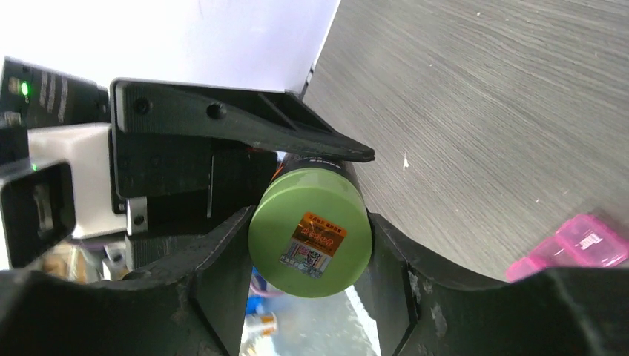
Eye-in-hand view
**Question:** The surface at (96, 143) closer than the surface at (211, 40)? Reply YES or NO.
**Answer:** YES

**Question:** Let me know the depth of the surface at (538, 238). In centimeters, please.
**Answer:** 28.8 centimetres

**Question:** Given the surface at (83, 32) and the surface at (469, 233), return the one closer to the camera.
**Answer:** the surface at (469, 233)

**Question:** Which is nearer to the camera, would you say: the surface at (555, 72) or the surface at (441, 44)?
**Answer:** the surface at (555, 72)

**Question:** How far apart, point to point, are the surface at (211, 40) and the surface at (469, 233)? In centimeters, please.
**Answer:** 55.7 centimetres

